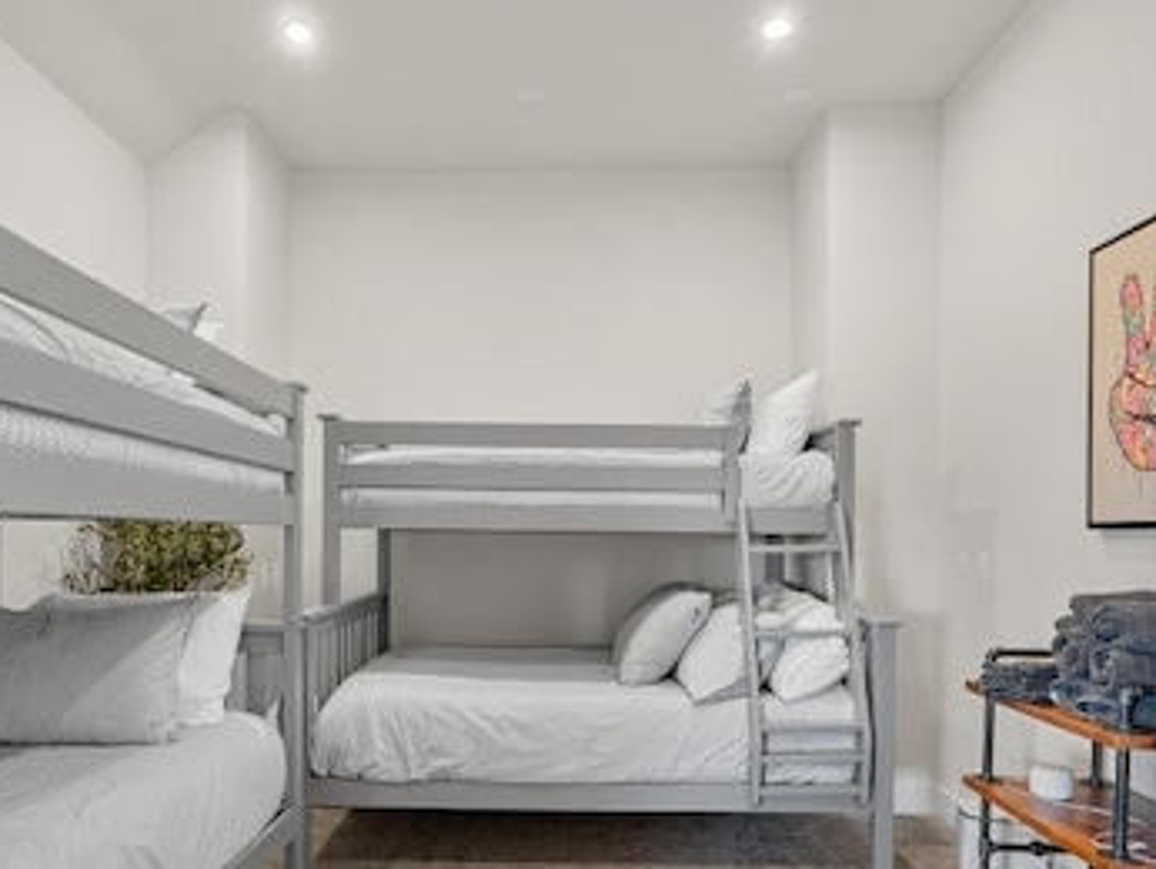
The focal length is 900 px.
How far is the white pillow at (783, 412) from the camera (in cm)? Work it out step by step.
Opposite edges: (805, 371), (790, 455)
Physical size ≈ 31.0 cm
Size in pixels = sqrt((805 - 790)^2 + (455 - 371)^2) = 85 px
Depth = focal length * physical size / size in pixels = 900 * 31.0 / 85 = 328.2 cm
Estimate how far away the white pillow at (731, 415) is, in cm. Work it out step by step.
Opposite edges: (739, 380), (739, 453)
Physical size ≈ 26.5 cm
Size in pixels = 453 - 380 = 73 px
Depth = focal length * physical size / size in pixels = 900 * 26.5 / 73 = 326.7 cm
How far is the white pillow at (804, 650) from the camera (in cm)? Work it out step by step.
Opposite edges: (809, 600), (809, 699)
Physical size ≈ 31.8 cm
Size in pixels = 699 - 600 = 99 px
Depth = focal length * physical size / size in pixels = 900 * 31.8 / 99 = 289.1 cm
